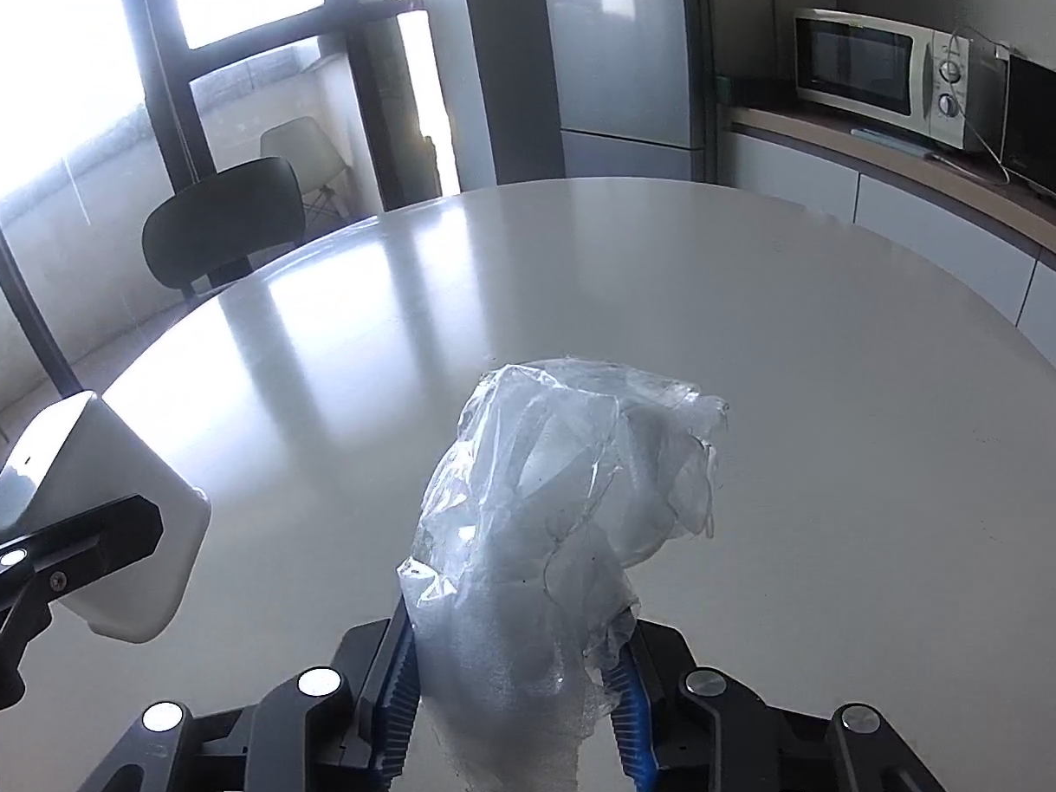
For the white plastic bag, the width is 0.046 m.
